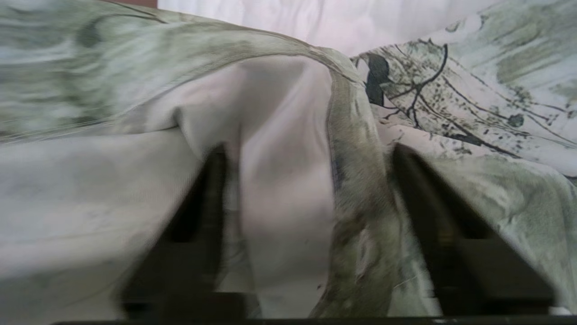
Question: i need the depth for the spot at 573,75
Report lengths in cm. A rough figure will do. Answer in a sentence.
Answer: The camera depth at the spot at 573,75 is 14 centimetres.

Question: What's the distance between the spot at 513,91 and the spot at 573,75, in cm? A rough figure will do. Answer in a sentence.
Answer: The distance of the spot at 513,91 from the spot at 573,75 is about 2 centimetres.

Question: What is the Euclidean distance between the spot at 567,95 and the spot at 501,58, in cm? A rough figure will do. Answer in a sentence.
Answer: The estimated distance from the spot at 501,58 to the spot at 567,95 is 3 centimetres.

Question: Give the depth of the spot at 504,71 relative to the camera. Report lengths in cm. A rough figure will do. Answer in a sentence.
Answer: As far as I can tell, the spot at 504,71 is 15 centimetres from the camera.

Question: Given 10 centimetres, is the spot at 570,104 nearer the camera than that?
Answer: nope

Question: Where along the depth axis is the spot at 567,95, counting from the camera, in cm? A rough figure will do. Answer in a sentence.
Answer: From the lens, the spot at 567,95 is about 14 centimetres away.

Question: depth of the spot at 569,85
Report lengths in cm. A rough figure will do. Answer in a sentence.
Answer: The spot at 569,85 has a depth from the camera of 14 centimetres.

